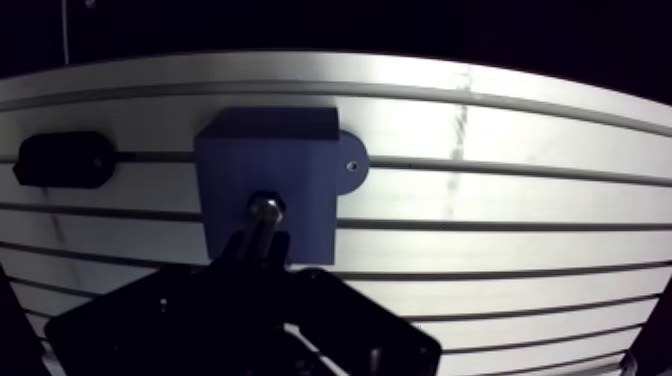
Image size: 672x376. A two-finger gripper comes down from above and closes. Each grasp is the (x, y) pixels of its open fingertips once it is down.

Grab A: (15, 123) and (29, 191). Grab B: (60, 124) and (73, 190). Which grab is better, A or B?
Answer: B

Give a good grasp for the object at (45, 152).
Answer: [[57, 120], [69, 193]]

